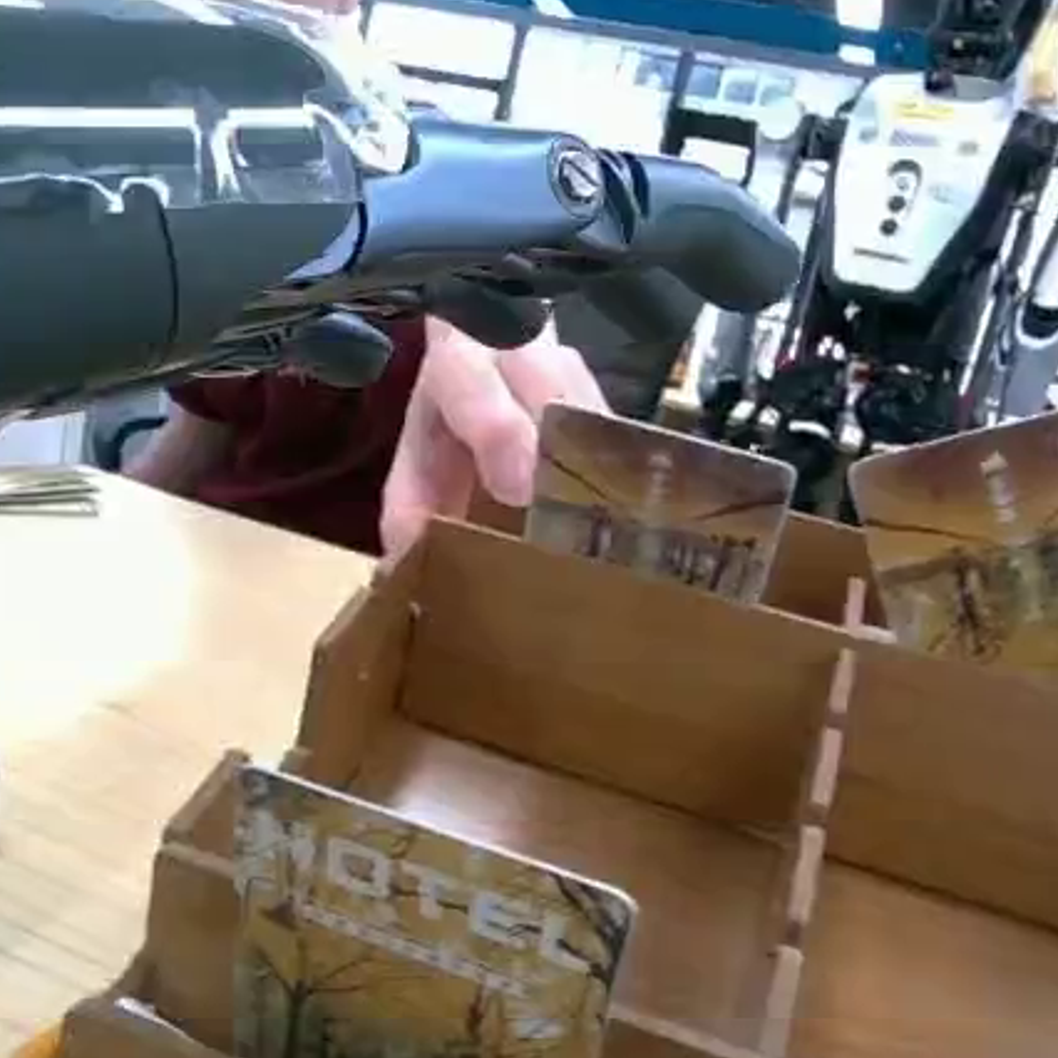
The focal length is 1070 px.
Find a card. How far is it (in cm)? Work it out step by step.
Pixel: (659, 500)
Edge pixels: (538, 469), (778, 535)
Apparent size = √((778 - 538)² + (535 - 469)²) = 249 px
Actual size ≈ 5.5 cm
Depth = focal length · actual size / apparent size = 1070 · 5.5 / 249 = 23.6 cm
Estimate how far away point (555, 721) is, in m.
0.27
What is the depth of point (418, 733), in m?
0.27
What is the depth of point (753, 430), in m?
2.08
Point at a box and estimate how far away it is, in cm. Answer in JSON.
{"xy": [1017, 897], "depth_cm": 24.3}
